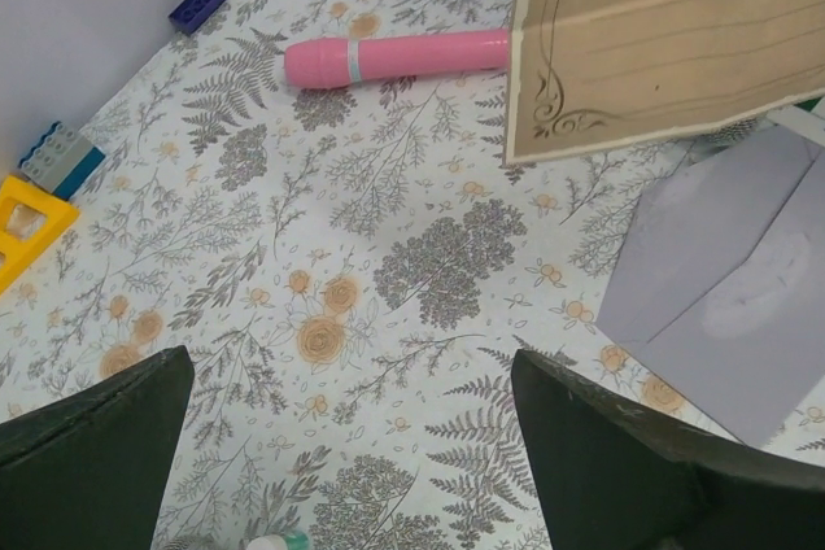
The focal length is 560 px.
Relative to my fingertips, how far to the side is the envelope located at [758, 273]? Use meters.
right 0.293 meters
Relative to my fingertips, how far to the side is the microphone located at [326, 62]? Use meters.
left 0.024 meters
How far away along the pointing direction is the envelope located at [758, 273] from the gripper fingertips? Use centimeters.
18.5 centimeters
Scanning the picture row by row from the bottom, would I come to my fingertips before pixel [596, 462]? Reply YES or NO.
NO
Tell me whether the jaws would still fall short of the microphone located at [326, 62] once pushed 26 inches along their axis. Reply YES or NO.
NO
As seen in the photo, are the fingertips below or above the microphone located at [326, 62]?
below
